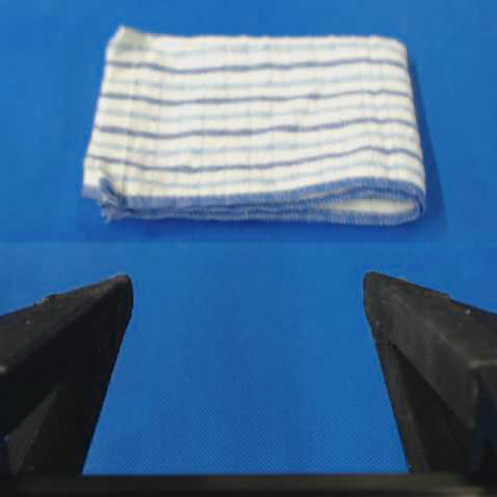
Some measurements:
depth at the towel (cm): 37.4
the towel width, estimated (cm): 17.7
